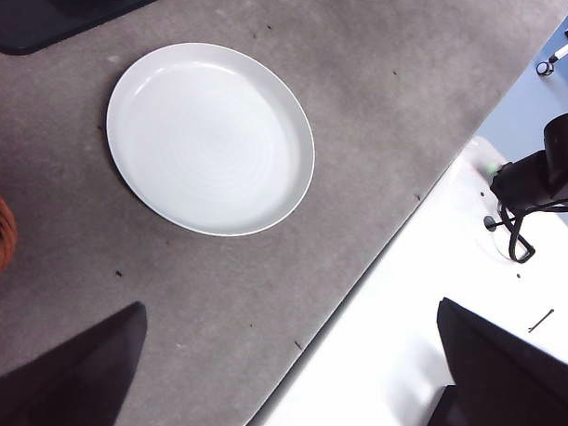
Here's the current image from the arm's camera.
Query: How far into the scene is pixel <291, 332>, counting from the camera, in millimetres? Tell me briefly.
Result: From the lens, pixel <291, 332> is about 371 mm away.
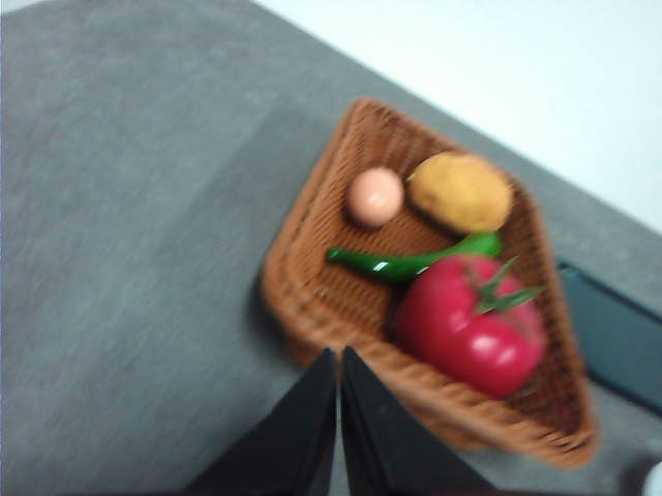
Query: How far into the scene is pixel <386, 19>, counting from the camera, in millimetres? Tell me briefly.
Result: From the lens, pixel <386, 19> is about 646 mm away.
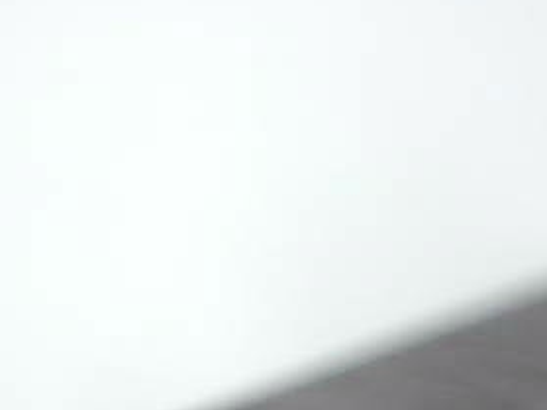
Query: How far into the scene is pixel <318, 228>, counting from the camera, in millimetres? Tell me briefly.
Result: From the lens, pixel <318, 228> is about 867 mm away.
